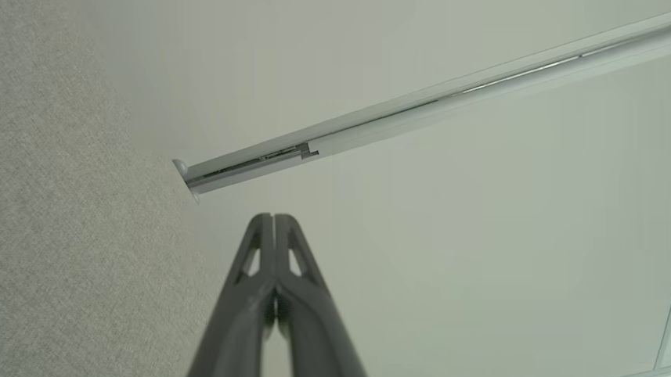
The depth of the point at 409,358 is 1.084 m.
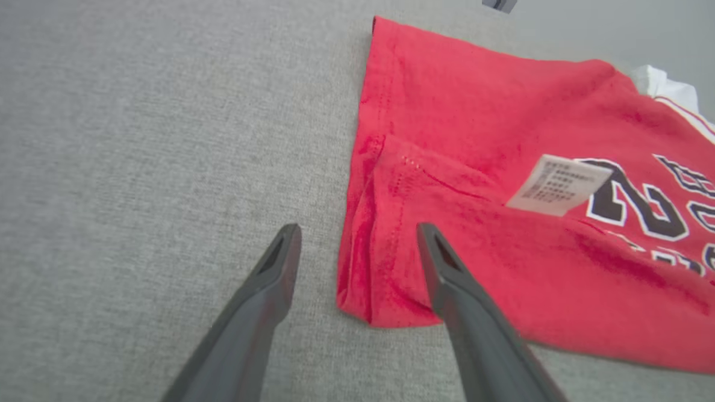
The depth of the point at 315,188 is 0.142 m.
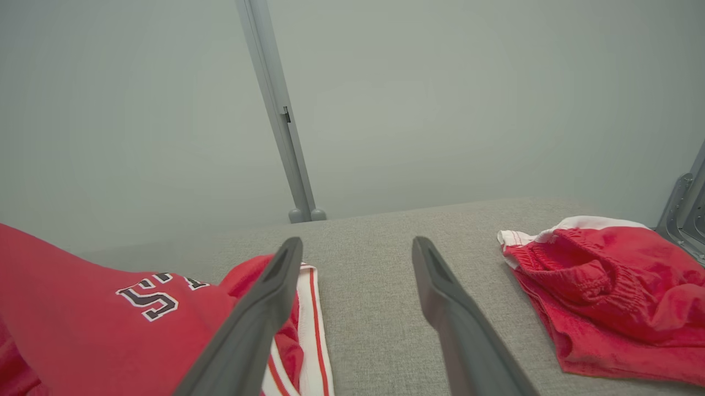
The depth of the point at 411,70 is 0.568 m.
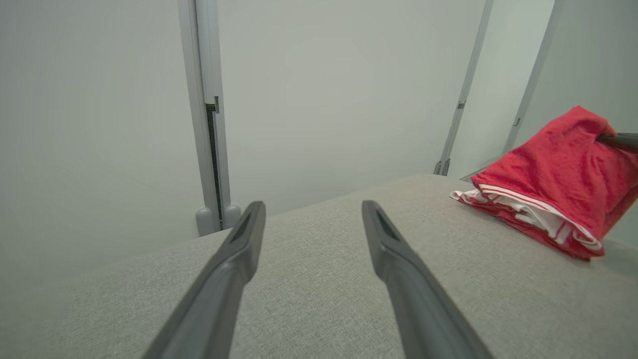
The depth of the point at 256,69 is 0.538 m.
